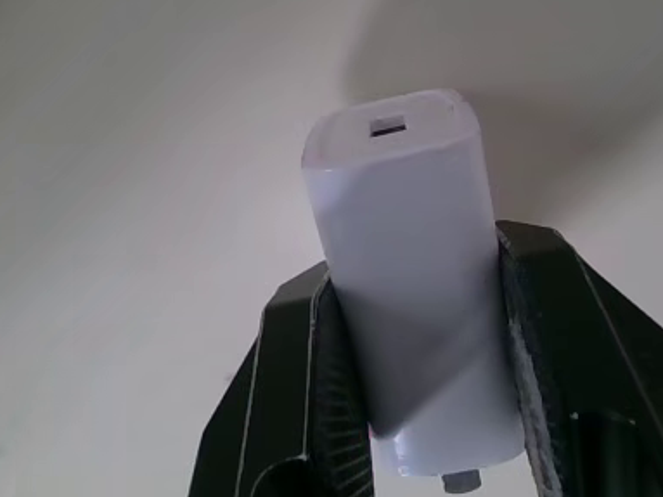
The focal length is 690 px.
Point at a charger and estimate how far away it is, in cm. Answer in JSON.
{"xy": [409, 246], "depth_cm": 8.0}
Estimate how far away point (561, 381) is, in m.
0.065
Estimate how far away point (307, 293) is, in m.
0.081
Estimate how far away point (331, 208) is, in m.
0.080
